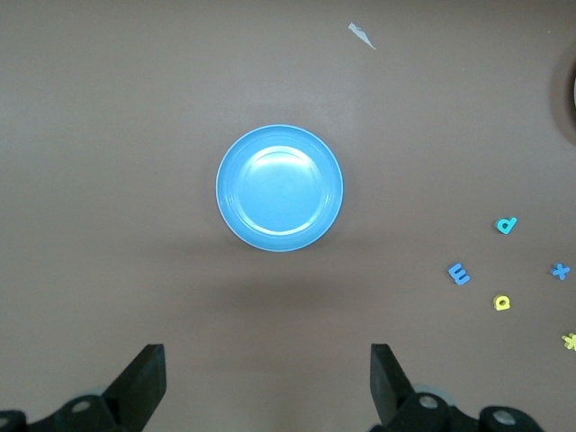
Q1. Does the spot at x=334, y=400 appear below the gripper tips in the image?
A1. yes

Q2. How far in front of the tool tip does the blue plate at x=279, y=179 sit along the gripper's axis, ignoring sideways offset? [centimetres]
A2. 40.3 centimeters

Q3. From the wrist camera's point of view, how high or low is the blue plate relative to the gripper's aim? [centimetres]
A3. up by 9.2 centimeters

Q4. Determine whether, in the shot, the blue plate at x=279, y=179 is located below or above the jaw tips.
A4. above

